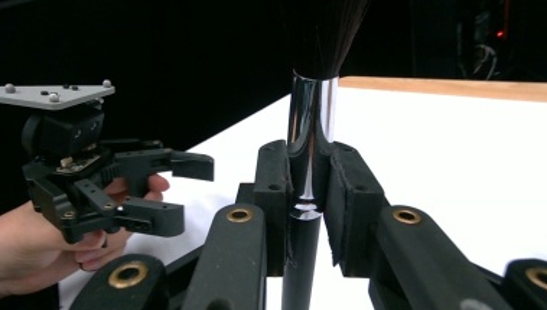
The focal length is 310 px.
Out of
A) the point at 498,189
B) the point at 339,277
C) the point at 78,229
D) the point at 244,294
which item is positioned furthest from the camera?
the point at 498,189

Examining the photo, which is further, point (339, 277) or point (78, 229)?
point (339, 277)

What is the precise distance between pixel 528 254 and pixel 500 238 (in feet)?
0.059

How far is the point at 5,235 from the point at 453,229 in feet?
1.126

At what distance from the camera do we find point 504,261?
196mm

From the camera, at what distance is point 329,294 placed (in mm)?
215

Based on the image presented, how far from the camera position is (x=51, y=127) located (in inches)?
8.96

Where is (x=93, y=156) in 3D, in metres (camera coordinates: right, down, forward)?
(-0.148, 0.001, 0.259)

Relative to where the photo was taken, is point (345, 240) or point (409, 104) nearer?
point (345, 240)

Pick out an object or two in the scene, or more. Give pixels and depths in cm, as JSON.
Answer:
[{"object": "brush", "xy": [312, 136], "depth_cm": 8.9}]

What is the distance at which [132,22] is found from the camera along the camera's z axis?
31.46 inches

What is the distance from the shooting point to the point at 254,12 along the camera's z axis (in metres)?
1.061

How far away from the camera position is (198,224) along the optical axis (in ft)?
1.101

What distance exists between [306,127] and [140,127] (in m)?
0.856

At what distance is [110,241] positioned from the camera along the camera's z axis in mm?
275

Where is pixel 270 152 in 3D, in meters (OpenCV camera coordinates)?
(-0.001, -0.001, 0.096)

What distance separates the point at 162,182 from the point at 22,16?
2.083ft

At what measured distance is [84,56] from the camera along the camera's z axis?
2.424ft
